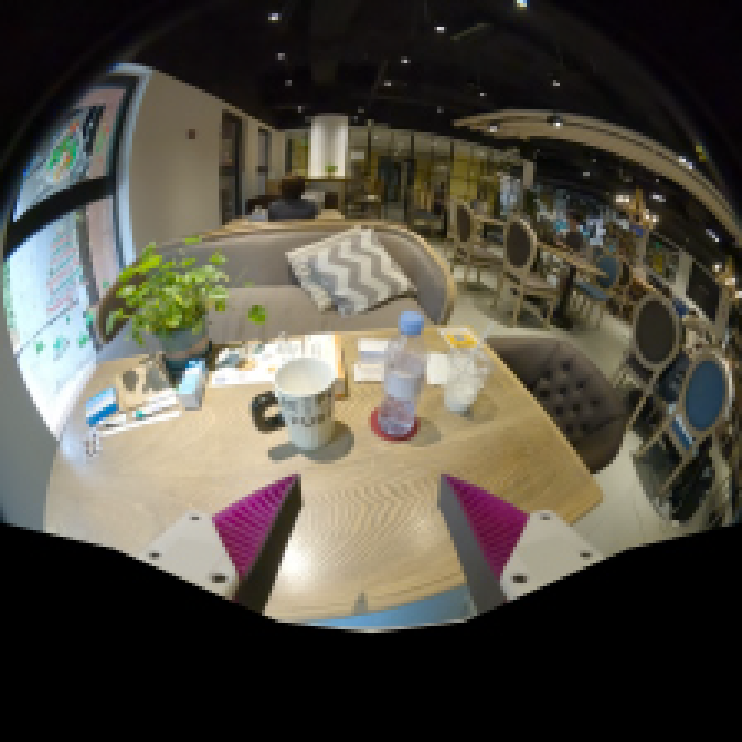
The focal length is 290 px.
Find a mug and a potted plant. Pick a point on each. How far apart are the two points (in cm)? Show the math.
Mug: at (299, 402), depth ≈ 37.8 cm
Potted plant: at (167, 306), depth ≈ 45.9 cm
Gap in the image plane ≈ 35.6 cm
Depth gap = 45.9 - 37.8 = 8.1 cm
Straight-line distance = √(gap in the image plane² + depth gap²) = √(35.6² + 8.1²) = 36.5 cm
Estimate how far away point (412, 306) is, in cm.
137.7
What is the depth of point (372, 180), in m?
5.14
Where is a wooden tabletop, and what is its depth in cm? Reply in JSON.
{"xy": [200, 498], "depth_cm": 35.2}
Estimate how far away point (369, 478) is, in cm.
42.1
